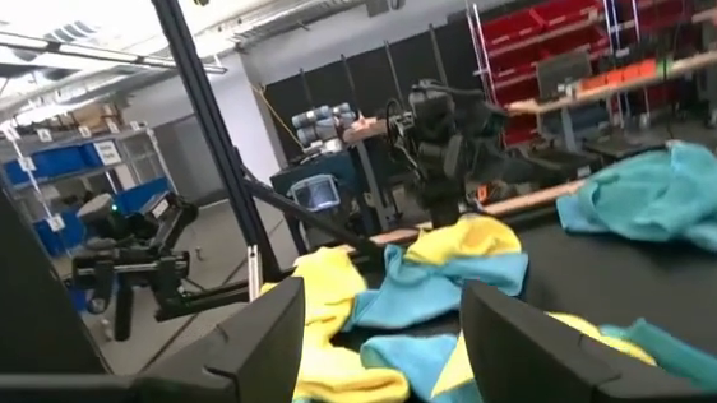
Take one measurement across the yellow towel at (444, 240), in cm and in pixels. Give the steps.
Physical size ≈ 15.9 cm
Edge pixels: (408, 247), (510, 230)
Apparent size = √((510 − 408)² + (247 − 230)²) = 103 px
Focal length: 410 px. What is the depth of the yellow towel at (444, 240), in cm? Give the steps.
Distance from the camera = focal length × physical size ÷ apparent size = 410 × 15.9 ÷ 103 = 63.3 cm
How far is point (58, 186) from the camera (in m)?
3.41
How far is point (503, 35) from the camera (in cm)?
387.8
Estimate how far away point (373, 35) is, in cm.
466.4
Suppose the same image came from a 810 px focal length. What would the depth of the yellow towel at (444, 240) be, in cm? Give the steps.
Distance from the camera = focal length × physical size ÷ apparent size = 810 × 15.9 ÷ 103 = 125.0 cm
